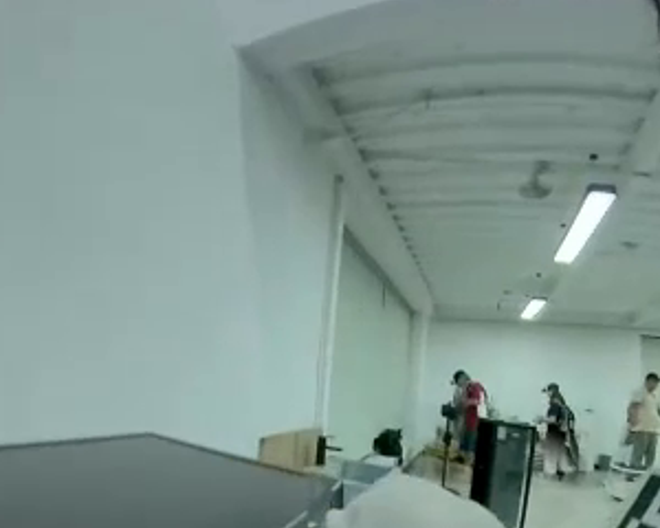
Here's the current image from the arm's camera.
1. Of point (339, 394) and point (537, 328), which has the smaller depth?
point (339, 394)
2. I'd like to know which is nearer the camera: point (427, 267) or point (555, 115).
point (555, 115)
3. For point (344, 243) and point (313, 126), which is farther from the camera?
point (344, 243)
4. Estimate the camera's range to point (548, 207). (in m) Just the number.
2.55
5. Straight-line distance, point (537, 328) to point (555, 115) (m)? Just the number.
3.72
